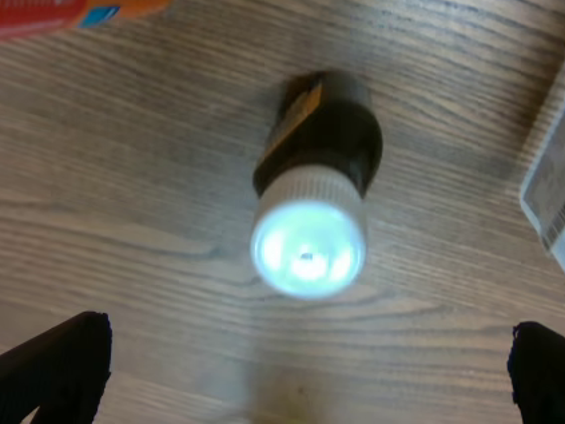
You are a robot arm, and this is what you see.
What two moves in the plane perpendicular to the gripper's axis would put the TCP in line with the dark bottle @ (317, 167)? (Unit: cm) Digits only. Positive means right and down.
(0.3, -2.8)
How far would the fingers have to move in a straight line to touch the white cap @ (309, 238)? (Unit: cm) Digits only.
2.2
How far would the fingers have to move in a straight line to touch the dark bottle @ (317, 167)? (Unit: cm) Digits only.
4.1
